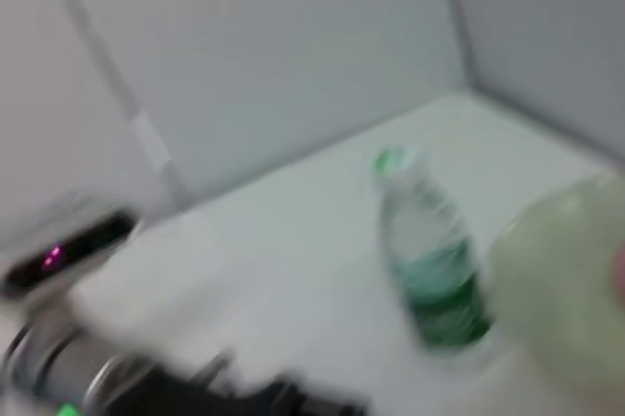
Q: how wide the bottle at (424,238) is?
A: 5.7 cm
